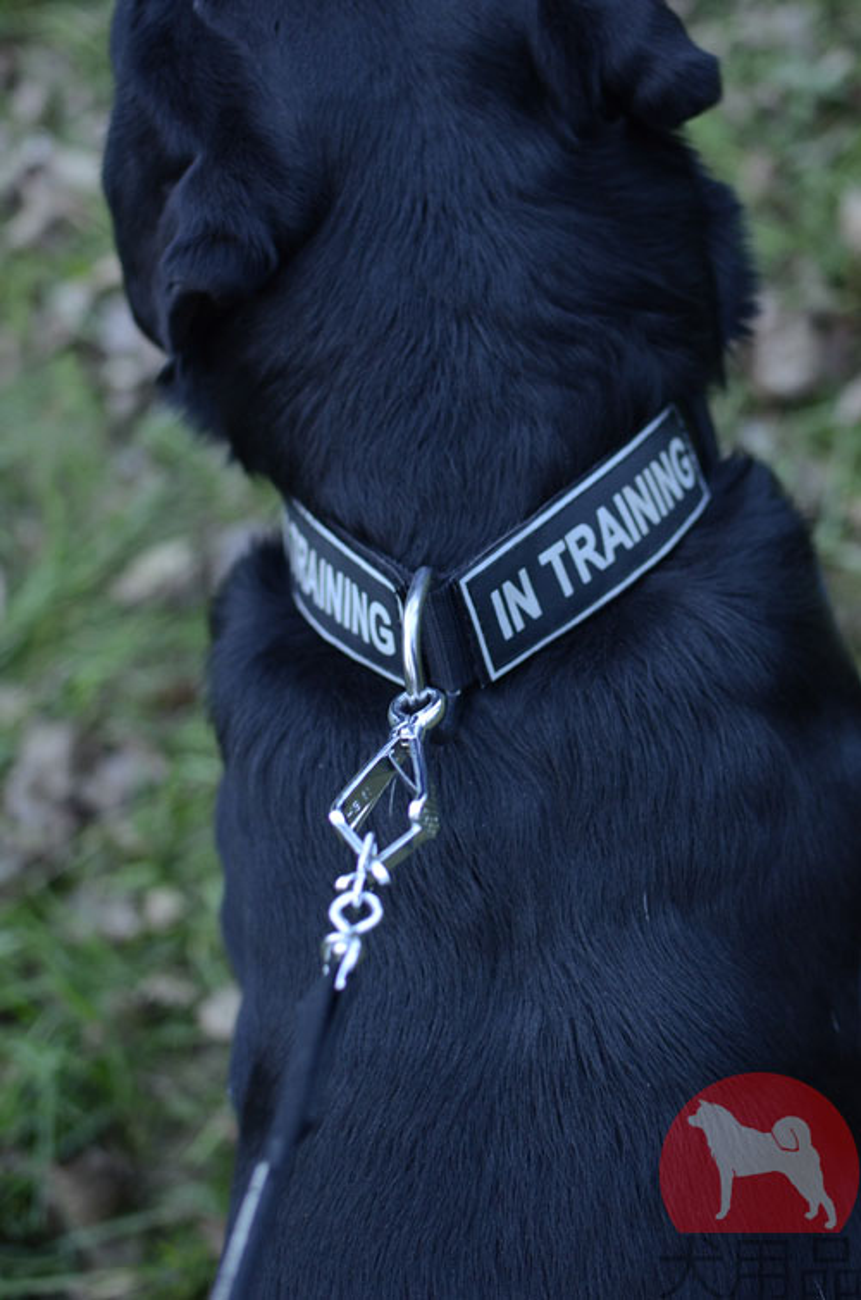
Camera distance of the metal d-ring seen at (415, 637)? Reply in plain English.
The camera is separated from the metal d-ring seen at (415, 637) by 71.7 cm.
What's the distance from my viewpoint to pixel (357, 701)? Reply in plain English.
Along the camera's viewing axis, pixel (357, 701) is 79.2 cm out.
I'd like the distance from the camera to pixel (312, 887). Reply in plain English.
The distance between the lens and pixel (312, 887) is 77.2 cm.
What distance separates pixel (357, 701) from the metal d-ring seen at (415, 637)? Reply in plain English.
Pixel (357, 701) and the metal d-ring seen at (415, 637) sit about 8.3 cm from each other.
Tell me the distance from the viewpoint to pixel (269, 214). Reply in plain English.
Relative to the camera, pixel (269, 214) sits at a depth of 77.9 cm.
how far away is pixel (496, 1073) from the camera in this shot
Reply in plain English.
The camera sees pixel (496, 1073) at a depth of 71.3 cm.
